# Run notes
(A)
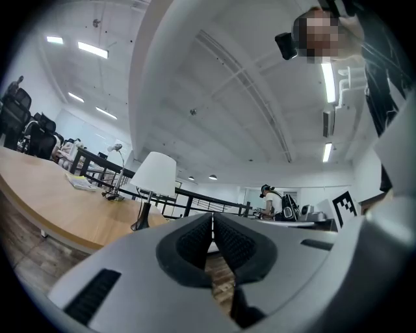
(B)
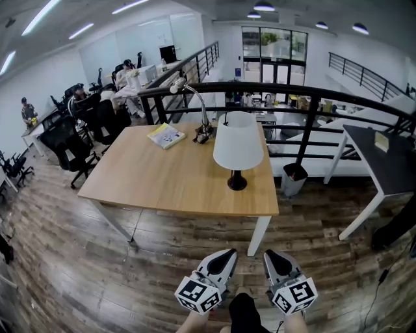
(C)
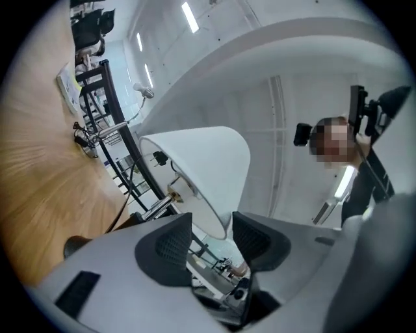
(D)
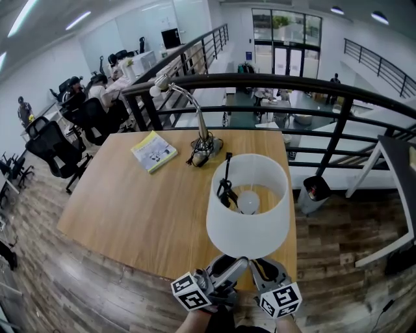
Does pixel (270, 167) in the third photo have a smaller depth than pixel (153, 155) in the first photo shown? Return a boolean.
false

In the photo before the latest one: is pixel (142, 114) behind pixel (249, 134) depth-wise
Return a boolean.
true

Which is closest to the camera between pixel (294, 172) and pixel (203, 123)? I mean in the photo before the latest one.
pixel (294, 172)

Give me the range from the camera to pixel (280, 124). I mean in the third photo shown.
around 1.76m

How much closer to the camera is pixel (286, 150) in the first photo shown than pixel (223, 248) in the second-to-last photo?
1.34m

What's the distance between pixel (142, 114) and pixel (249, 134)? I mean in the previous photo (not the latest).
around 5.38m

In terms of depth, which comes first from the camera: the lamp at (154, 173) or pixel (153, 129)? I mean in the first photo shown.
the lamp at (154, 173)

